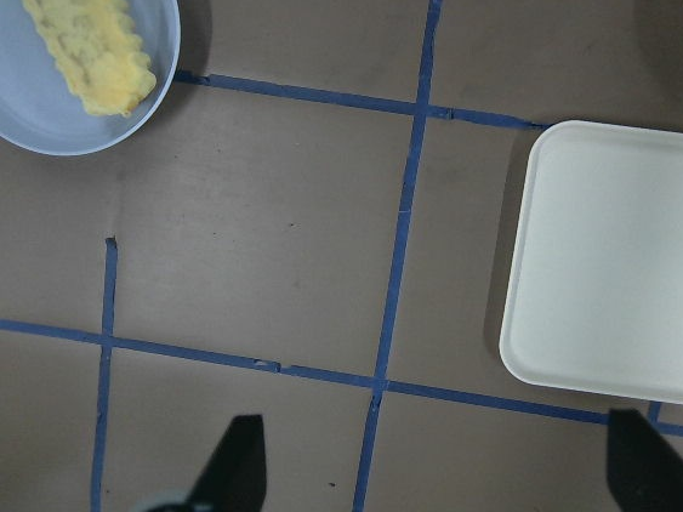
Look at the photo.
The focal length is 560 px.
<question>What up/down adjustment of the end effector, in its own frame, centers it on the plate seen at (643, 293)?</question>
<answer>0.035 metres down.</answer>
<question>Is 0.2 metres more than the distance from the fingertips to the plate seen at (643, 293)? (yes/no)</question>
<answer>No.</answer>
